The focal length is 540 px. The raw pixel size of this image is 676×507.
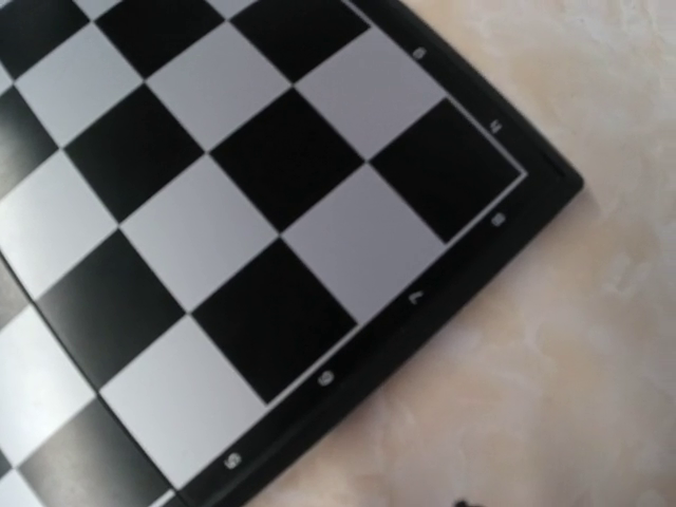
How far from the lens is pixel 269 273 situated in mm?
140

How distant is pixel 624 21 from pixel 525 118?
3.01 inches

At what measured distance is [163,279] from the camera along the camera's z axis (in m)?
0.139

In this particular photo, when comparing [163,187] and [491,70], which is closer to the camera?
[163,187]

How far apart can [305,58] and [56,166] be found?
0.261 ft

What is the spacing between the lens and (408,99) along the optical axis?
15.2 cm

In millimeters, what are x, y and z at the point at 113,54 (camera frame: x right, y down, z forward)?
(-67, -61, 153)

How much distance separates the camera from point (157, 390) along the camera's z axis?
0.436 ft

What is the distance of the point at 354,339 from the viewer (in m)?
0.137

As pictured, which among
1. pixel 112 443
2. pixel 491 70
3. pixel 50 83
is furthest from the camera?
pixel 491 70

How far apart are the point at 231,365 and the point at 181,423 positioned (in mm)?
20

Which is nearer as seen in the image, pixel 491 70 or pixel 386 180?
pixel 386 180

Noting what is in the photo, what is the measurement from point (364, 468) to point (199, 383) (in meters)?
0.052

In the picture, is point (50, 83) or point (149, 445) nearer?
point (149, 445)

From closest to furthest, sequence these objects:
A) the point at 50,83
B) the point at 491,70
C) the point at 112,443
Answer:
the point at 112,443 < the point at 50,83 < the point at 491,70

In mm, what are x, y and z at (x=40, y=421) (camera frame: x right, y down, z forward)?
(-78, 45, 130)

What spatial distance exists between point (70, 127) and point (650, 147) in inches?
7.42

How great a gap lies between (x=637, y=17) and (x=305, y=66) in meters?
0.133

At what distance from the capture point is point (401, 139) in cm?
14.9

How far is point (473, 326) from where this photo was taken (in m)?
0.155

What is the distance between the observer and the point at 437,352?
0.153 metres

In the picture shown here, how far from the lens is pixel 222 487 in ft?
0.422

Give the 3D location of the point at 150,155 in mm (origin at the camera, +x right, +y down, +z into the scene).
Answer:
(-51, -28, 146)
